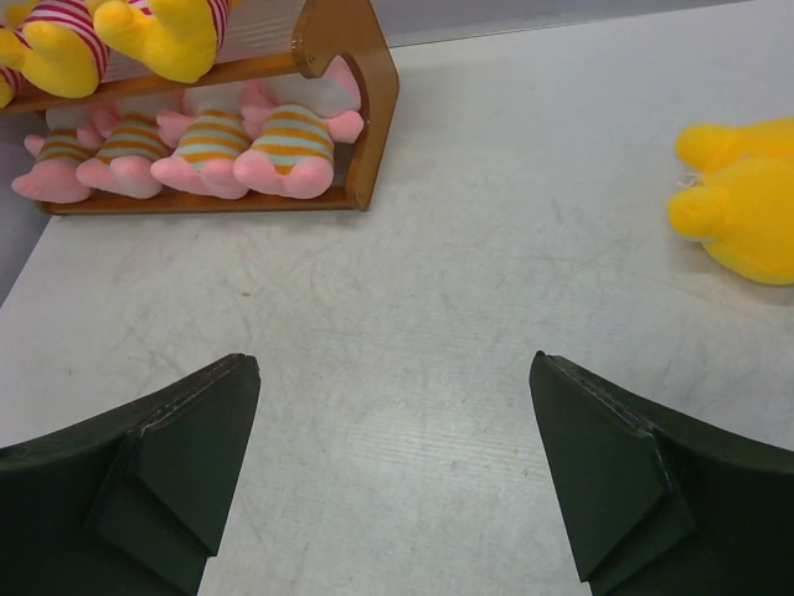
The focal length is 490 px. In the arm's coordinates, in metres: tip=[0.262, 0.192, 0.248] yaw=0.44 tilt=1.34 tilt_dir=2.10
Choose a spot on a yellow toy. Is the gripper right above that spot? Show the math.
Yellow toy: at (740, 211)
Going straight down, the gripper lands at: (507, 462)
Gap right in the picture ~ 0.177 m
Gap up in the picture ~ 0.146 m
Picture right, in the arm's axes = (cos(yaw), sin(yaw)) = (cos(0.44), sin(0.44)) = (0.905, 0.426)
Picture up, in the arm's axes = (-sin(yaw), cos(yaw)) = (-0.426, 0.905)
Move = gap right * picture right + gap up * picture up = 0.177 * (0.905, 0.426) + 0.146 * (-0.426, 0.905) = (0.098, 0.208) m
Target = tip + move = (0.262, 0.192) + (0.098, 0.208) = (0.360, 0.400) m
Length of the move = sqrt(0.098**2 + 0.208**2) = 0.230 m
Lined up (within 0.02 m)? 0.230 >= 0.02, so no
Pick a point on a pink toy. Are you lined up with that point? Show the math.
Pink toy: at (207, 137)
Going straight down, the gripper lands at: (507, 462)
Gap right in the picture ~ -0.263 m
Gap up in the picture ~ 0.321 m
Picture right, in the arm's axes = (cos(yaw), sin(yaw)) = (cos(0.44), sin(0.44)) = (0.905, 0.426)
Picture up, in the arm's axes = (-sin(yaw), cos(yaw)) = (-0.426, 0.905)
Move = gap right * picture right + gap up * picture up = -0.263 * (0.905, 0.426) + 0.321 * (-0.426, 0.905) = (-0.375, 0.178) m
Target = tip + move = (0.262, 0.192) + (-0.375, 0.178) = (-0.113, 0.370) m
Length of the move = sqrt((-0.375)**2 + 0.178**2) = 0.415 m
Lined up (within 0.02 m)? 0.415 >= 0.02, so no
